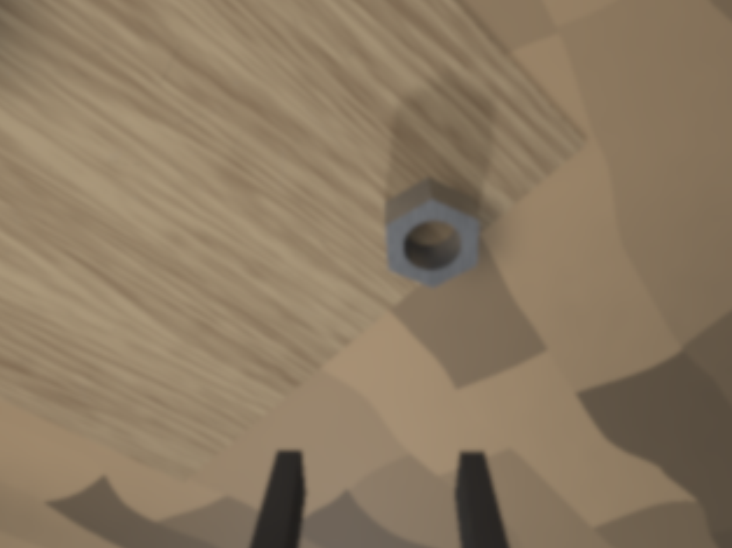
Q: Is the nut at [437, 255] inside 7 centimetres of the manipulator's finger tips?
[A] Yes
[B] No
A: B
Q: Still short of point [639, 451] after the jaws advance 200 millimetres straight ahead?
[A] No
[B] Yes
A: A
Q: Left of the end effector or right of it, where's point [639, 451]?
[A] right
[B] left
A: A
